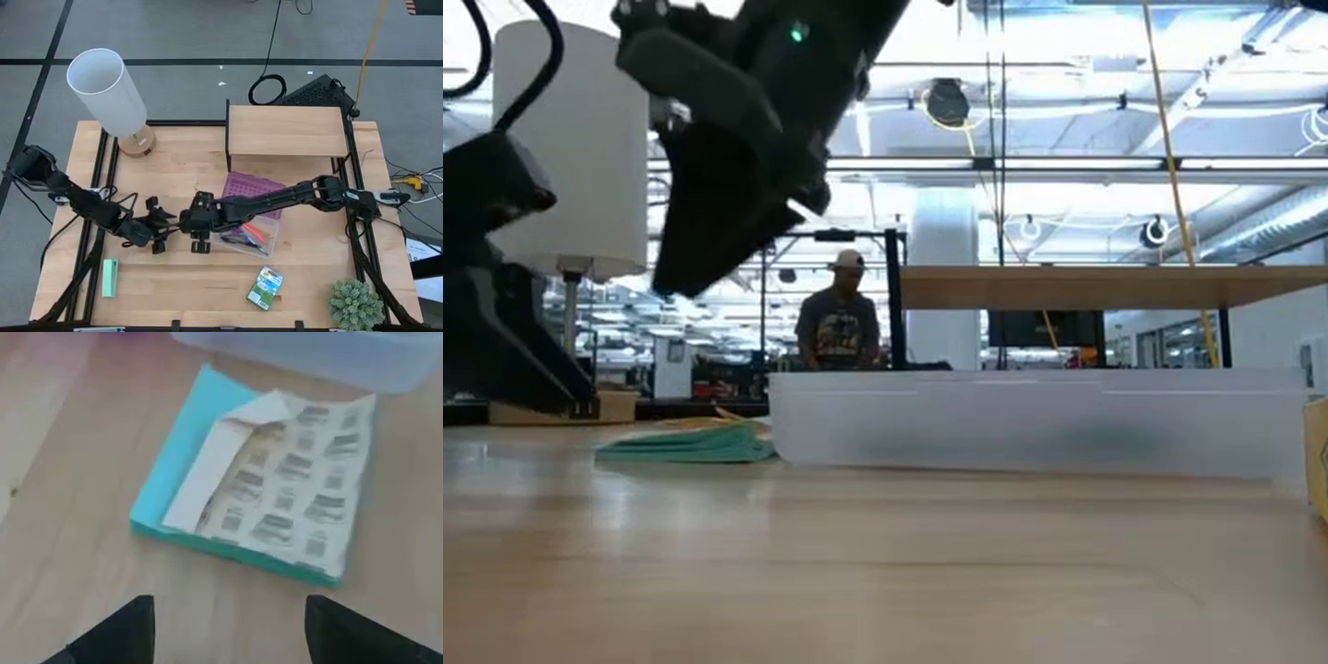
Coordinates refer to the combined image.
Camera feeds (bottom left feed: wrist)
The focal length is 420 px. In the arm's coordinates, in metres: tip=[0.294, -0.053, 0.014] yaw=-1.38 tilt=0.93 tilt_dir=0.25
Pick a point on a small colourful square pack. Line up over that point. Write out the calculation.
Small colourful square pack: pixel (261, 472)
Going straight down, the gripper lands at: (233, 648)
Gap right in the picture ≈ 0.014 m
Gap up in the picture ≈ 0.064 m
Picture right, in the arm's axes = (cos(yaw), sin(yaw)) = (cos(-1.38), sin(-1.38)) = (0.190, -0.982)
Picture up, in the arm's axes = (-sin(yaw), cos(yaw)) = (0.982, 0.190)
Move = gap right × picture right + gap up × picture up = 0.014 × (0.190, -0.982) + 0.064 × (0.982, 0.190) = (0.066, -0.002) m
New position = tip + move = (0.294, -0.053) + (0.066, -0.002) = (0.360, -0.055) m
Length of the move = √(0.066² + (-0.002)²) = 0.066 m
Already lined up (within 0.02 m)? 0.066 ≥ 0.02, so no
